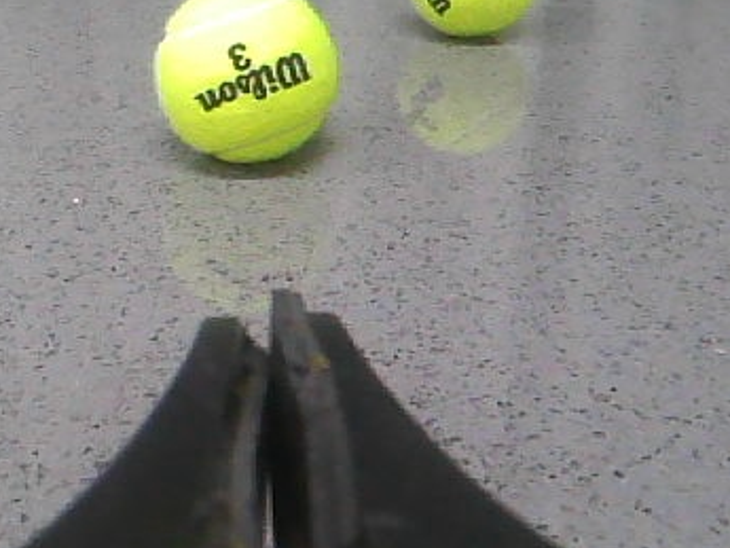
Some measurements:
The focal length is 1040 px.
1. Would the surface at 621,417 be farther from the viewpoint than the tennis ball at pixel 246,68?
no
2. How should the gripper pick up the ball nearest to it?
Open the fingers, then squeeze its sides gently
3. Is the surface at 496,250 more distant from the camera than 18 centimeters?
yes
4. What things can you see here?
Two tennis balls, a speckled grey surface and black gripper fingers
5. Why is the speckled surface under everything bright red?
The speckled surface isn't red; it's grey with dark flecks.
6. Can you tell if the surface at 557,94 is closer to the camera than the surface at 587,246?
no
